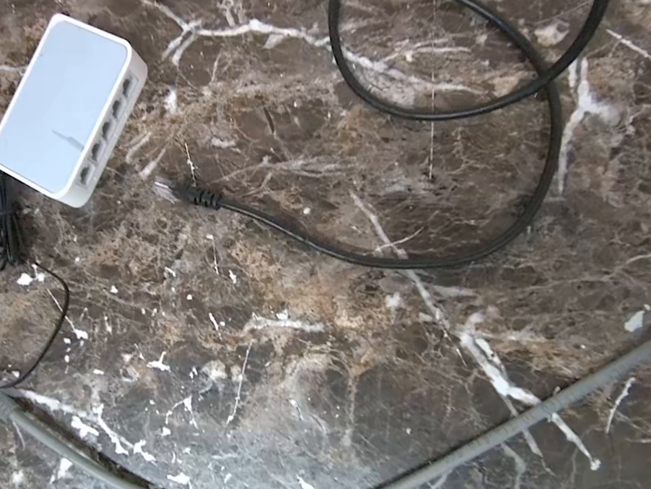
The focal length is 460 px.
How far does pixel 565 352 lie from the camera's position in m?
0.244

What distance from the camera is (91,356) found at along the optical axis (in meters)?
0.266

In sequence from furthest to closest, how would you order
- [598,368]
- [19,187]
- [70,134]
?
[19,187], [70,134], [598,368]

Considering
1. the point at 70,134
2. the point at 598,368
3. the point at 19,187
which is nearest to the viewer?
the point at 598,368

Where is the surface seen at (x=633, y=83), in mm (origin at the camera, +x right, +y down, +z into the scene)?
(156, -77, 264)

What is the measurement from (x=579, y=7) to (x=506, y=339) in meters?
0.173

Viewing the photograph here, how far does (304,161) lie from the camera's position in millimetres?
274

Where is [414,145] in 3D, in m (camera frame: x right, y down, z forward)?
(0.048, -0.052, 0.269)

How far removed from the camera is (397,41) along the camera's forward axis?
0.281 meters

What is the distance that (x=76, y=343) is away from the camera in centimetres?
26.8

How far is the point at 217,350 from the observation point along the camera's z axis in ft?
0.852

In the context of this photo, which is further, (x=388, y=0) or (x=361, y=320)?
(x=388, y=0)

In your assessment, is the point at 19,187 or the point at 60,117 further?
the point at 19,187

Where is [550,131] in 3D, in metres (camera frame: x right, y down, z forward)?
(0.114, -0.054, 0.258)

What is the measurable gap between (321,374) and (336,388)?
10 mm

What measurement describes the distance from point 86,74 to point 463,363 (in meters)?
0.273

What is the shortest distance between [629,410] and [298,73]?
0.785 ft

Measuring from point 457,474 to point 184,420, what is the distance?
149mm

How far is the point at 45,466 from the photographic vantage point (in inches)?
10.13

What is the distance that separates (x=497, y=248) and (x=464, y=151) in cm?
5.3

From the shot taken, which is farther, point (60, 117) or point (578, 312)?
point (60, 117)

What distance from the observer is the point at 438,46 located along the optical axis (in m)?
0.278

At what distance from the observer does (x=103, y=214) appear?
0.280 metres
